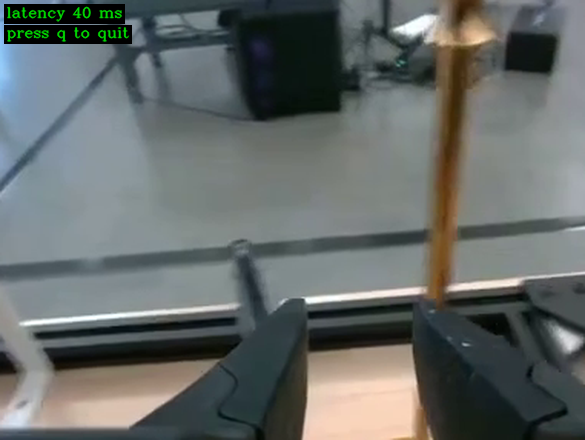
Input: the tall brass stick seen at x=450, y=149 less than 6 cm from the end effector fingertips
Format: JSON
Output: {"estimate": true}
